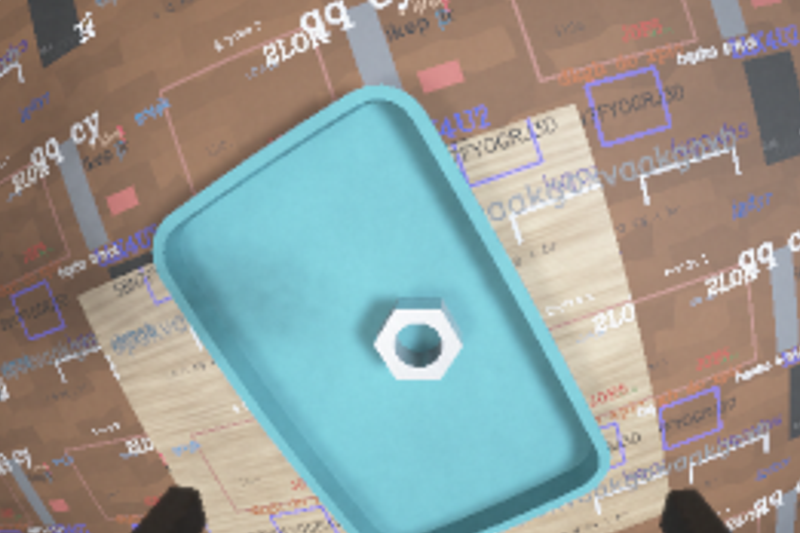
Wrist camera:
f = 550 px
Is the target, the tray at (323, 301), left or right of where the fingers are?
My answer: left.
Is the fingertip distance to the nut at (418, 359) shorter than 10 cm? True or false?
false
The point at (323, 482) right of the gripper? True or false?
false
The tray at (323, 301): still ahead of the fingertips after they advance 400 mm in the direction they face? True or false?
false
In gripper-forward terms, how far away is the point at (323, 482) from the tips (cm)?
Close to 17.0 cm.
